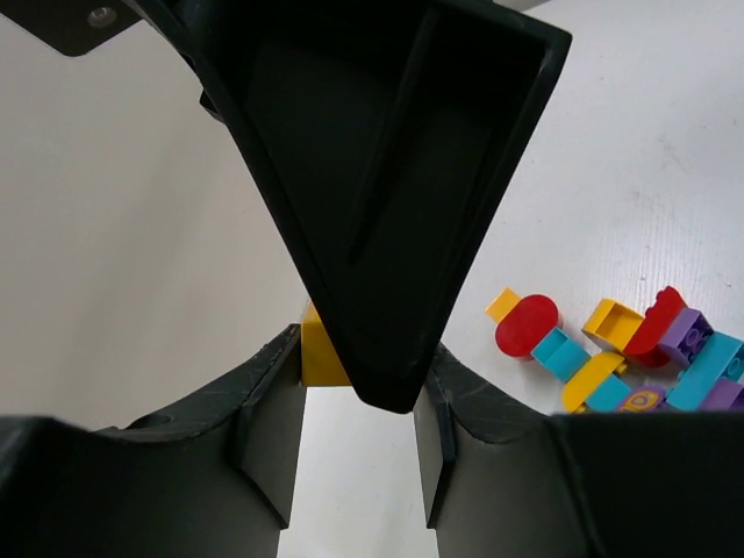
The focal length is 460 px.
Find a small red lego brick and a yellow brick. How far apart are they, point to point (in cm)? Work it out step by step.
Small red lego brick: pixel (642, 349), depth ~ 34.3 cm
Yellow brick: pixel (323, 371), depth ~ 12.6 cm
Gap across the image ~ 21.9 cm
Depth gap = 34.3 - 12.6 = 21.7 cm
Distance = sqrt(gap across the image**2 + depth gap**2) = sqrt(21.9**2 + 21.7**2) = 30.8 cm
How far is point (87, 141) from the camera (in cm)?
48.8
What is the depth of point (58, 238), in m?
0.470
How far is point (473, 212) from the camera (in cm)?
9.0
